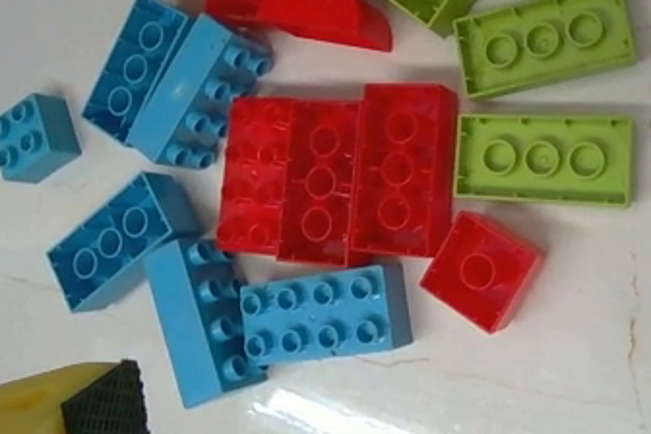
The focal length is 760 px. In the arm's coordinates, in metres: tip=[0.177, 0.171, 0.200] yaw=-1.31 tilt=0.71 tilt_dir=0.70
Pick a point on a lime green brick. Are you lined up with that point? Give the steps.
Lime green brick: at (539, 159)
Where the gripper would land if it went straight down: (623, 310)
Gap right in the image ≈ -0.027 m
Gap up in the image ≈ 0.054 m
Image right, in the arm's axes = (cos(yaw), sin(yaw)) = (cos(-1.31), sin(-1.31)) = (0.258, -0.966)
Image up, in the arm's axes = (-sin(yaw), cos(yaw)) = (0.966, 0.258)
Move = gap right × image right + gap up × image up = -0.027 × (0.258, -0.966) + 0.054 × (0.966, 0.258) = (0.045, 0.040) m
New position = tip + move = (0.177, 0.171) + (0.045, 0.040) = (0.222, 0.211) m
Length of the move = √(0.045² + 0.040²) = 0.060 m
Lined up (within 0.02 m)? 0.060 ≥ 0.02, so no
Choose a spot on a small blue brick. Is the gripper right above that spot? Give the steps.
Small blue brick: at (95, 262)
Where the gripper would land if it went straight down: (623, 310)
Gap right in the image ≈ -0.221 m
Gap up in the image ≈ 0.016 m
Image right, in the arm's axes = (cos(yaw), sin(yaw)) = (cos(-1.31), sin(-1.31)) = (0.258, -0.966)
Image up, in the arm's axes = (-sin(yaw), cos(yaw)) = (0.966, 0.258)
Move = gap right × image right + gap up × image up = -0.221 × (0.258, -0.966) + 0.016 × (0.966, 0.258) = (-0.042, 0.218) m
New position = tip + move = (0.177, 0.171) + (-0.042, 0.218) = (0.135, 0.389) m
Length of the move = √((-0.042)² + 0.218²) = 0.222 m
Lined up (within 0.02 m)? 0.222 ≥ 0.02, so no
